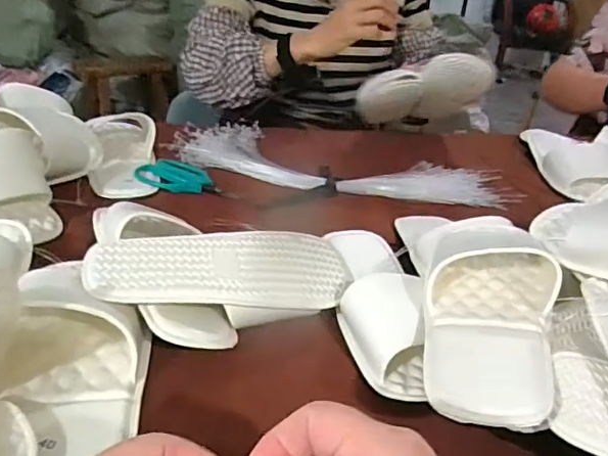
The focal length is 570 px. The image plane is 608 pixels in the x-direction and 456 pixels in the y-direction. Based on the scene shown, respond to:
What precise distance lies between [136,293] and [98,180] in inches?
12.35

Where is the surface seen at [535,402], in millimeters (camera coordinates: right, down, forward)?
(143, 107, 345)

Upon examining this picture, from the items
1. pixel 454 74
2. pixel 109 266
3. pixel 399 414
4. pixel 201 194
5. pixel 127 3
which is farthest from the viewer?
pixel 127 3

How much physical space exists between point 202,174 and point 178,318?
337mm

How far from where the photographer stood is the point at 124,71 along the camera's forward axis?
8.394 ft

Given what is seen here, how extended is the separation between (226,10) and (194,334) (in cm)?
68.6

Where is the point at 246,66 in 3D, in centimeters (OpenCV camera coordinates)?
(-8.8, -25.0, 89.4)

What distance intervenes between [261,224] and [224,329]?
9.06 inches

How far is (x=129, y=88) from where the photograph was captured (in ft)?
8.531

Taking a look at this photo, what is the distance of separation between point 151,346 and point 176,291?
47 mm

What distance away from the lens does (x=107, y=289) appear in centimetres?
44.2

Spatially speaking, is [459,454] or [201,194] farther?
[201,194]

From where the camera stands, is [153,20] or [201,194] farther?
[153,20]

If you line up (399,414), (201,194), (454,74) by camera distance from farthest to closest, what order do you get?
(454,74), (201,194), (399,414)

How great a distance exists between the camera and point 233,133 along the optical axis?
876 mm

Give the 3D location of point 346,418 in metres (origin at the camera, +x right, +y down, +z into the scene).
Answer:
(0.018, 0.078, 0.233)

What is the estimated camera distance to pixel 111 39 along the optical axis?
8.142 feet

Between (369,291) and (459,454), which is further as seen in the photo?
(369,291)

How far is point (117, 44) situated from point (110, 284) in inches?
90.89

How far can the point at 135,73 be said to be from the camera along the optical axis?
259.1 cm

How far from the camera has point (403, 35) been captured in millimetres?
1125

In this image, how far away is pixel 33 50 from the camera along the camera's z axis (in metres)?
2.176

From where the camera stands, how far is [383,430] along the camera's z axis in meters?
0.222
